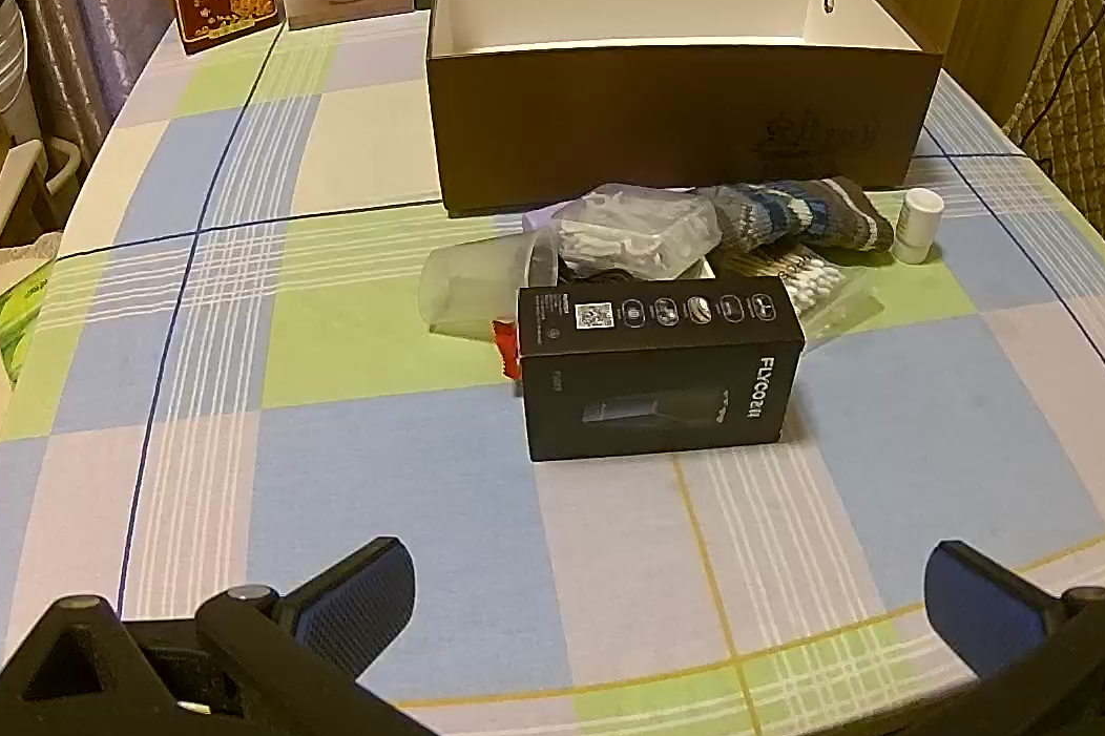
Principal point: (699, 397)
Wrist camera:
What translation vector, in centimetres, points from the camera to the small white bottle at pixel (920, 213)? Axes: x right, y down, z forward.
[16.4, -9.3, 48.8]
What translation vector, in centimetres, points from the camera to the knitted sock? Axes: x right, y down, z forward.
[10.2, -8.9, 47.7]
